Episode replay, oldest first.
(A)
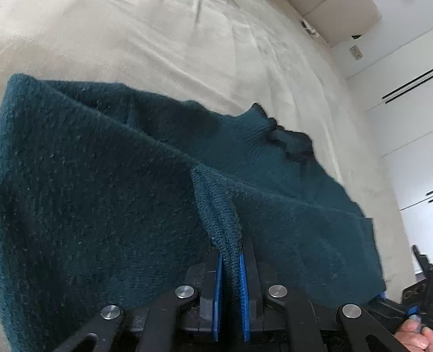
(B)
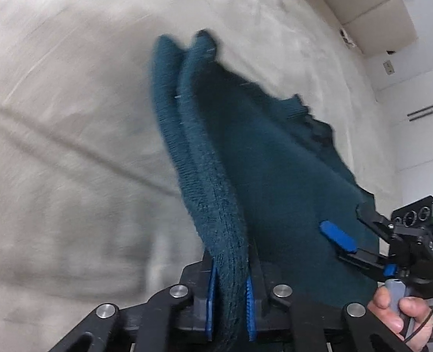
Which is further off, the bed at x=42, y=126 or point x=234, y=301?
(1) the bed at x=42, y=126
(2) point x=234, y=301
(1)
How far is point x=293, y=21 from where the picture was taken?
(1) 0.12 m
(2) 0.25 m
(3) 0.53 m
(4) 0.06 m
(3)
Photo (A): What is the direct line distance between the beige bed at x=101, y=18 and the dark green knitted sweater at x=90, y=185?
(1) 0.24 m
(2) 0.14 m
(2)
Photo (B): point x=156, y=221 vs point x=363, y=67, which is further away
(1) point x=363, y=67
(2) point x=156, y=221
(1)
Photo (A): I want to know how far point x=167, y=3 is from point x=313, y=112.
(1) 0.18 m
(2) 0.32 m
(2)
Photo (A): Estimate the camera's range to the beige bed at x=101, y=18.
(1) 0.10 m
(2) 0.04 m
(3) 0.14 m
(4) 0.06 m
(3)
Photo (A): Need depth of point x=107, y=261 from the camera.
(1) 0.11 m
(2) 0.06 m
(1)
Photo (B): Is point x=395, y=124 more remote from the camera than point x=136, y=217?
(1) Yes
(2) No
(1)
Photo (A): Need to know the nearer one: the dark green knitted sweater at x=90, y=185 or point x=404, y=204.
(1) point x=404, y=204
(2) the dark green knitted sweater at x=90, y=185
(2)
